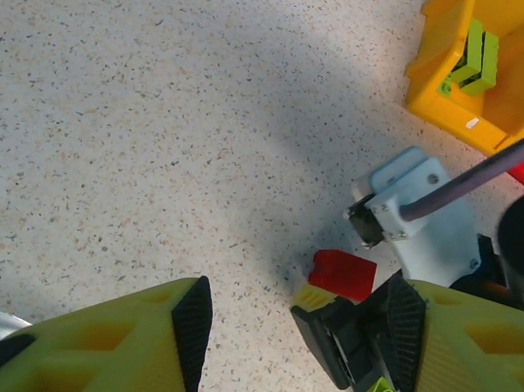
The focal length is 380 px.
Input: With pixel x increasing to the right, is the yellow-orange bin near (486, 53)'s x-coordinate minus the image centre's x positive or negative?
1. negative 2. positive
Output: 2
Input: Would it be wrong to say the part of the yellow-orange bin near (486, 53) is in the right half of the picture?
1. no 2. yes
Output: 1
